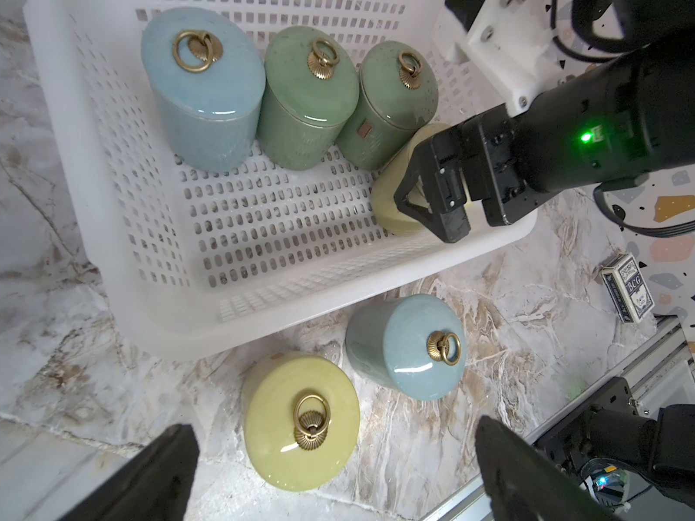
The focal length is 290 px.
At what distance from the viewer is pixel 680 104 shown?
121 mm

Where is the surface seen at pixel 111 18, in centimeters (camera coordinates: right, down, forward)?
(-17.1, -16.3, 20.9)

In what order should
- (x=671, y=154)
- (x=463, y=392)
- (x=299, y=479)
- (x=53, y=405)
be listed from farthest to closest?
(x=463, y=392)
(x=53, y=405)
(x=299, y=479)
(x=671, y=154)

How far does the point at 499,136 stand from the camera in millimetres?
181

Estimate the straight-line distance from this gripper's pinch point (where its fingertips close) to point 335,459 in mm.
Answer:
115

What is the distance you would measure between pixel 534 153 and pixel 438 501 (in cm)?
32.3

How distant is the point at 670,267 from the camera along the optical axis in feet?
1.758

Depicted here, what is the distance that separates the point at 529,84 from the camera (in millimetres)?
180

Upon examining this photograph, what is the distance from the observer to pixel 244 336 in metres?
0.165

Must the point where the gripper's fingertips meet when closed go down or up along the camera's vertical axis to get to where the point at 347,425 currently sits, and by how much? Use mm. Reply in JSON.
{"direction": "down", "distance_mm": 51}

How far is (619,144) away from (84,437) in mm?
372

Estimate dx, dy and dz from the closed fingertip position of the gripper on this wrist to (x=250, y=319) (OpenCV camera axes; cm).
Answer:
(-5.4, -2.0, 7.6)

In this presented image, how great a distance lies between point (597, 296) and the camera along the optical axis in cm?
46.8

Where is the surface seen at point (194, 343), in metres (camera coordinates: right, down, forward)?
(-0.084, 0.043, 0.156)

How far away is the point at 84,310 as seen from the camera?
22.1cm

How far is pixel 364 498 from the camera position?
0.905 ft

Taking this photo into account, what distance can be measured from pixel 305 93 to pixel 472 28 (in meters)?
0.114

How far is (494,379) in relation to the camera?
0.361m

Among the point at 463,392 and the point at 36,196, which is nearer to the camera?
the point at 36,196

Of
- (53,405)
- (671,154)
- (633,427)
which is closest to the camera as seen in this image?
(671,154)

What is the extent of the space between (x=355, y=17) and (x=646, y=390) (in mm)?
634

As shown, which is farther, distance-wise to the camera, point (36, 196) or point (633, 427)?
point (633, 427)

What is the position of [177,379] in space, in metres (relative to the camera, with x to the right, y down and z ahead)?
(-0.142, 0.093, 0.236)

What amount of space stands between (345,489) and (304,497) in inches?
1.57

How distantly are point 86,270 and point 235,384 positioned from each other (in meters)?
0.148

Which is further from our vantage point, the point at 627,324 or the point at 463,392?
the point at 627,324

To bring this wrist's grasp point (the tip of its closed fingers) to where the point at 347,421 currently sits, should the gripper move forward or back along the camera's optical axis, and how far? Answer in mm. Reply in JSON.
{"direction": "forward", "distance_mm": 101}
